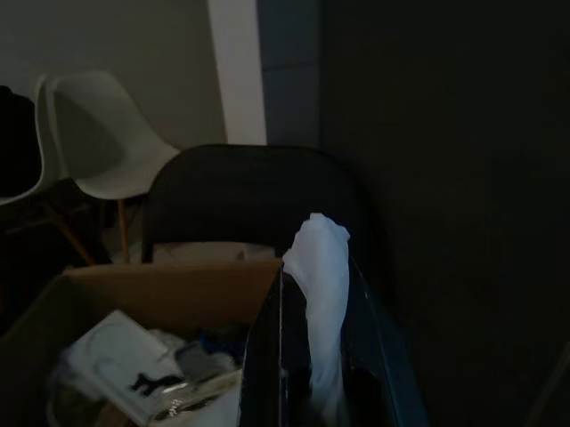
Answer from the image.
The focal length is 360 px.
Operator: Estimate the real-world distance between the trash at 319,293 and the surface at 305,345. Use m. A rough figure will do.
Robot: 0.01 metres.
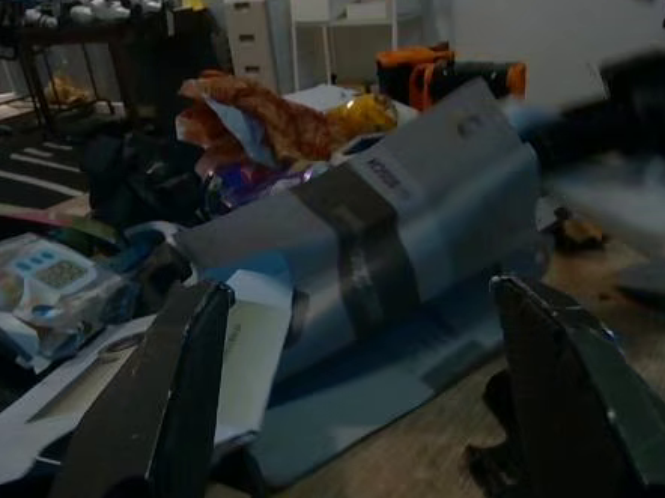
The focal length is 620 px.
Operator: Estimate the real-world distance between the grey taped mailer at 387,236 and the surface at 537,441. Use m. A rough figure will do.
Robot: 0.23 metres.
